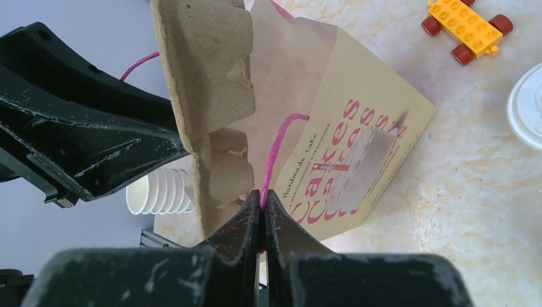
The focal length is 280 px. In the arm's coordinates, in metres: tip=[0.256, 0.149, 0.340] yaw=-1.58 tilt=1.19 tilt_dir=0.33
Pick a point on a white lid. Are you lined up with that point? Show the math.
White lid: at (524, 109)
Going straight down, the gripper lands at: (411, 205)
Offset right in the picture ≈ 0.127 m
Offset up in the picture ≈ 0.079 m
Picture right, in the arm's axes = (cos(yaw), sin(yaw)) = (cos(-1.58), sin(-1.58)) = (-0.009, -1.000)
Picture up, in the arm's axes = (-sin(yaw), cos(yaw)) = (1.000, -0.009)
Move = offset right * picture right + offset up * picture up = 0.127 * (-0.009, -1.000) + 0.079 * (1.000, -0.009) = (0.078, -0.128) m
New position = tip + move = (0.256, 0.149) + (0.078, -0.128) = (0.334, 0.021) m
Distance to move = sqrt(0.078^2 + (-0.128)^2) = 0.150 m
Lined up (within 0.02 m)? 0.150 >= 0.02, so no
